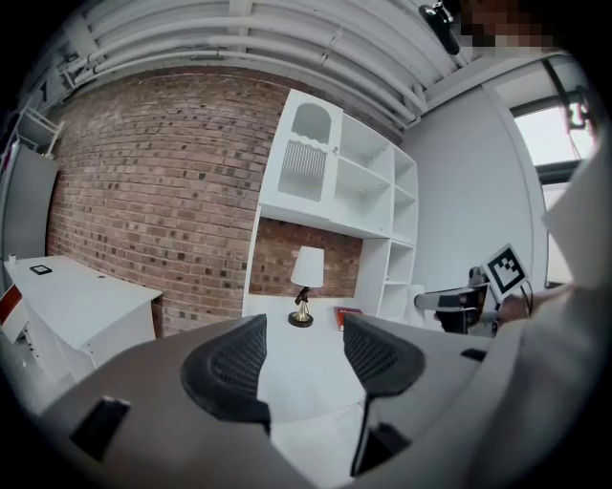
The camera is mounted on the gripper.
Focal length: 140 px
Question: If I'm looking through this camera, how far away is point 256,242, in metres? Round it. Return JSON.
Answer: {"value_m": 0.81}

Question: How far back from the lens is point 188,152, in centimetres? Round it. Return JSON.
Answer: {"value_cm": 65}

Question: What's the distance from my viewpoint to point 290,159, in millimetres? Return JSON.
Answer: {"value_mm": 538}

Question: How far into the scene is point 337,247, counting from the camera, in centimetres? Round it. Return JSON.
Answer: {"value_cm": 99}

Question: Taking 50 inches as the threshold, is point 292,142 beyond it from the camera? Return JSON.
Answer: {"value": false}

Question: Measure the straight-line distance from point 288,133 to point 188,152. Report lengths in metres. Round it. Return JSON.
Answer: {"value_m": 0.65}

